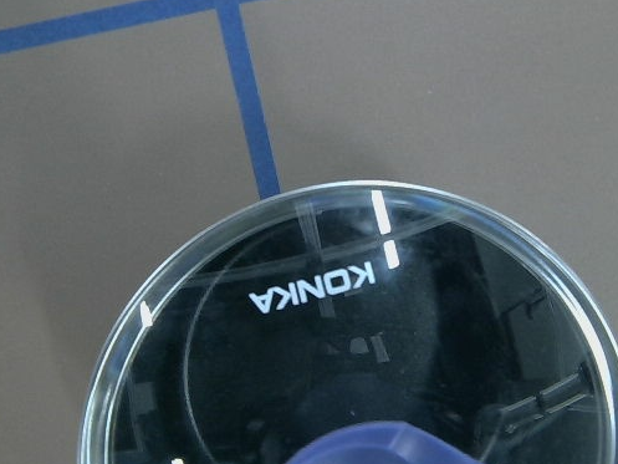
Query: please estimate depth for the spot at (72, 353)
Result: 0.271 m.
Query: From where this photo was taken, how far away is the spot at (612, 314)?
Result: Around 0.269 m.
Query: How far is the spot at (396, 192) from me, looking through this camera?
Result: I'd say 0.202 m.
